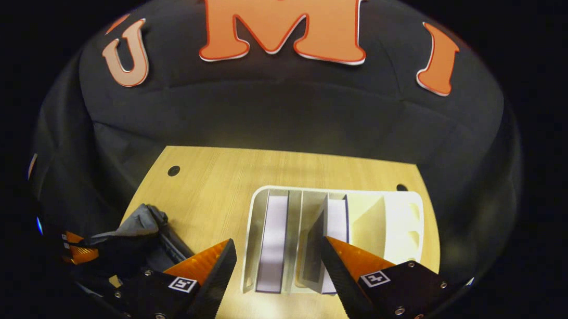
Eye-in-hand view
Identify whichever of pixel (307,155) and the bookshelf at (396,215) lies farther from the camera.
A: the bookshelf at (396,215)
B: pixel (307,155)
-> B: pixel (307,155)
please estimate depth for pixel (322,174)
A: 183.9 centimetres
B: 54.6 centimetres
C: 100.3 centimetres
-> B: 54.6 centimetres
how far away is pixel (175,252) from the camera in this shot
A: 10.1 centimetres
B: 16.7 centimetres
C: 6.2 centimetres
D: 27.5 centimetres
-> D: 27.5 centimetres
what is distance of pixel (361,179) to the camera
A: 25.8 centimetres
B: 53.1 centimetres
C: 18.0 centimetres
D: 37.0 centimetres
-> B: 53.1 centimetres
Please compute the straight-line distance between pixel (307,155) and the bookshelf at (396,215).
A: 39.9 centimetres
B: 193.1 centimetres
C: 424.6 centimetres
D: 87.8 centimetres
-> A: 39.9 centimetres
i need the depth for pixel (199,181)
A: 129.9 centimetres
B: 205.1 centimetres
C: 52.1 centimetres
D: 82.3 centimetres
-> C: 52.1 centimetres
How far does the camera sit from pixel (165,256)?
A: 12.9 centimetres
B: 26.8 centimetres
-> B: 26.8 centimetres
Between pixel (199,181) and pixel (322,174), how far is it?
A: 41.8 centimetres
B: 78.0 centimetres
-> A: 41.8 centimetres
